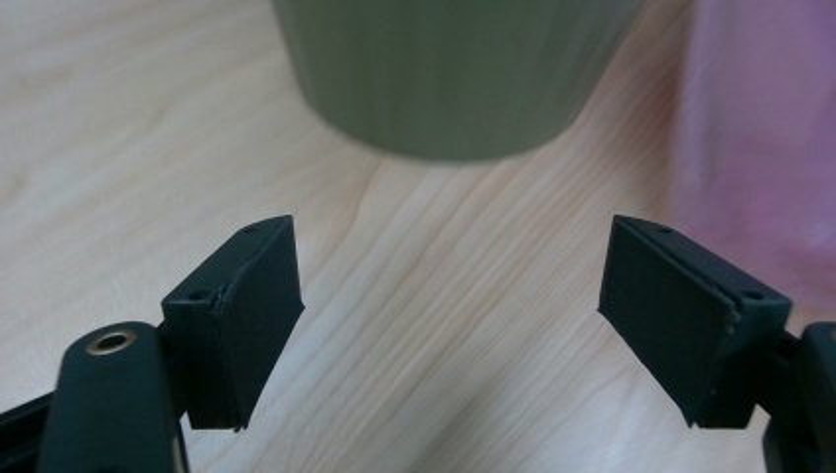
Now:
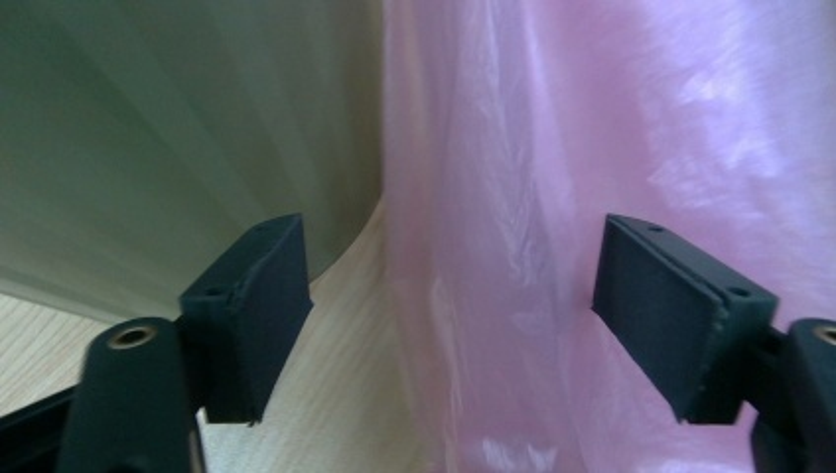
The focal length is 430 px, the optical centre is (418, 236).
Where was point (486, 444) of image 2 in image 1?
hidden
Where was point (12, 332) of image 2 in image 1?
[282, 139]
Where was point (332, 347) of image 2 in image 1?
[544, 201]
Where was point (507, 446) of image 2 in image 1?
hidden
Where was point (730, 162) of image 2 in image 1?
out of view
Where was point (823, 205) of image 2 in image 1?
out of view
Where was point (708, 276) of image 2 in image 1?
on the gripper
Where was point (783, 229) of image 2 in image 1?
out of view
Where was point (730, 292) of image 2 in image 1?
on the gripper
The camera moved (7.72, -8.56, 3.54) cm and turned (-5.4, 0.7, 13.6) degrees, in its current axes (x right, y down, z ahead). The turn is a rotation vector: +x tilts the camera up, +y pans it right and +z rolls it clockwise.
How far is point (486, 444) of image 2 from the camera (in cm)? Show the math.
In image 1: hidden, so can't triangulate
Estimated depth ≈ 11.3 cm
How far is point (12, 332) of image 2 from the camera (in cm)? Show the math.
In image 1: (282, 139)
Lens distortion: small
Without the rotation = (282, 139) rotated by (5.4, -0.7, -13.6) degrees = (249, 132)
Parallax in x = 249 - 12 = 237 px
Pixels from centre = 249 - 418 = -169 px
Depth = (focal length * move right - pixels from centre * move ahead) / parallax = (430 * 7.72 - (-169) * 3.54) / 237 = (3319.6 - (-598.26)) / 237 = 3917.86 / 237 = 16.5 cm
